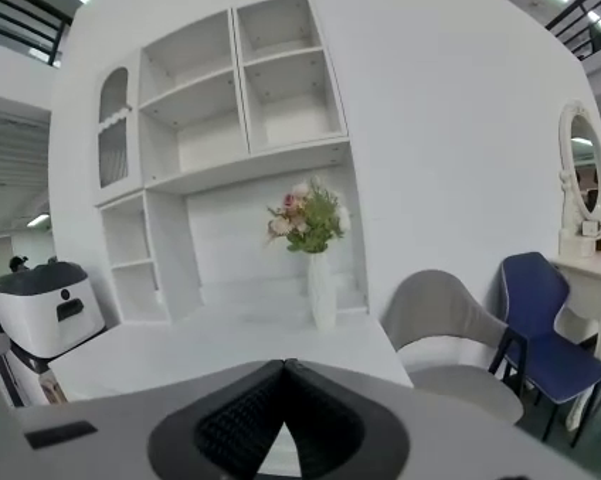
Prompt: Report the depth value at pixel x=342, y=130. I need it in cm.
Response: around 56.8 cm

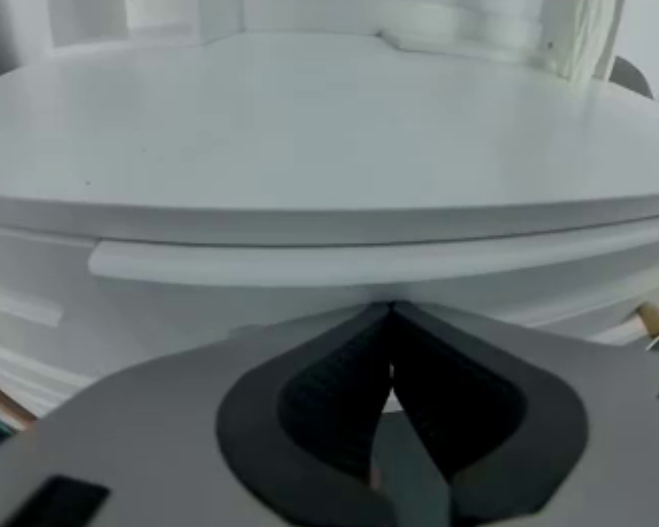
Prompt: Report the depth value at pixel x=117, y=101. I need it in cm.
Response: around 16.6 cm

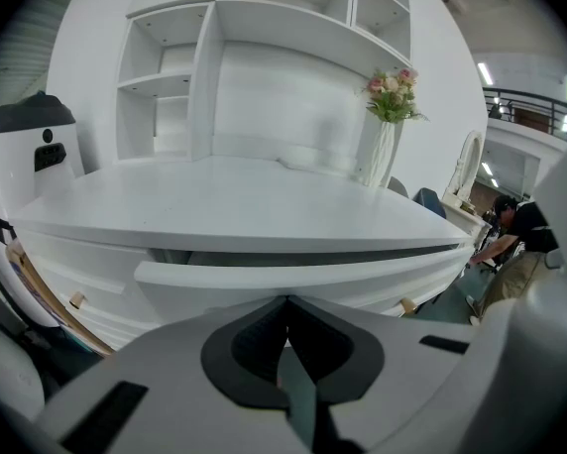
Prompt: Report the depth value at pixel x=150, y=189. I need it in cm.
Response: around 15.7 cm

